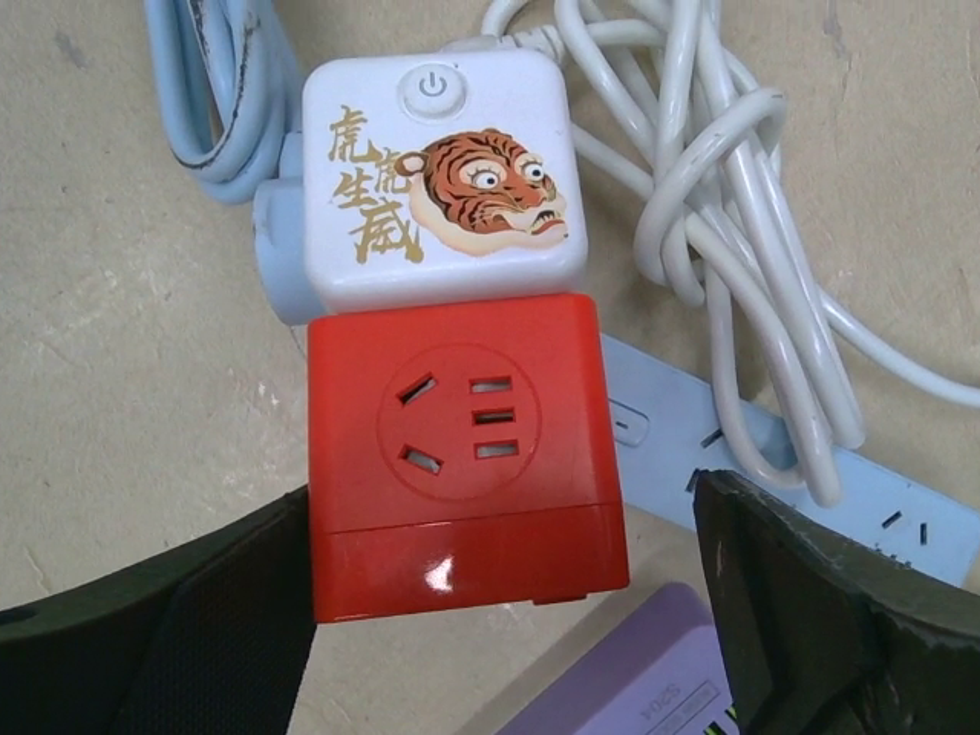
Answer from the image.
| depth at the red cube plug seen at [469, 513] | 12.2cm |
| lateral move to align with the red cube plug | Left 0.9cm |
